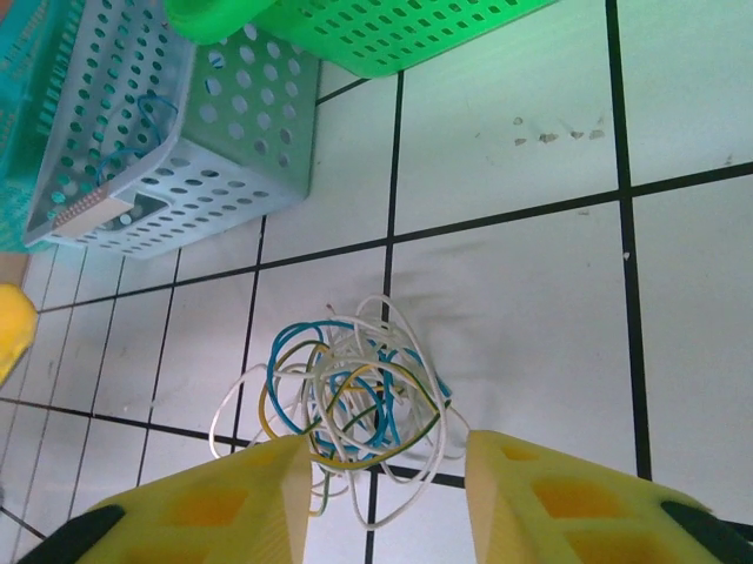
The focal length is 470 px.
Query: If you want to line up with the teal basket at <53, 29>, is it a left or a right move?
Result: left
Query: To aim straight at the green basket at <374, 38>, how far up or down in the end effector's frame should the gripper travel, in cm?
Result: 8.0 cm up
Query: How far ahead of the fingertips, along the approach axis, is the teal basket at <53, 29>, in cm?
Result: 33.2 cm
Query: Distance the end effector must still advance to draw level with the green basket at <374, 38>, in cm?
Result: 16.2 cm
